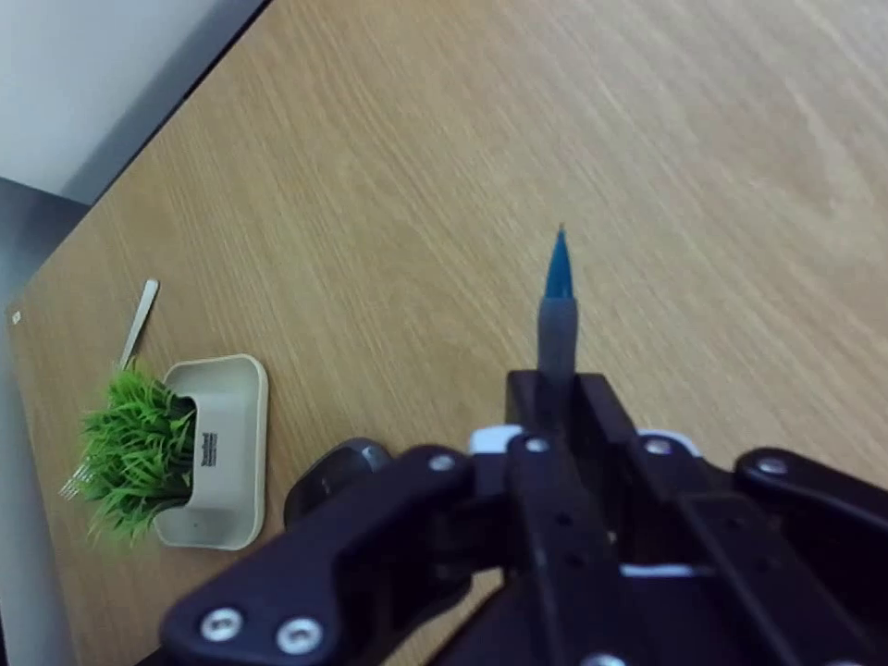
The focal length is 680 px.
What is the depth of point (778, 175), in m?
0.333
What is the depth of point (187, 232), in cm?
57.7
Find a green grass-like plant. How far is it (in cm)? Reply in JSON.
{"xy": [138, 433], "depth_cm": 45.1}
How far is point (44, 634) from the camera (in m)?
0.614
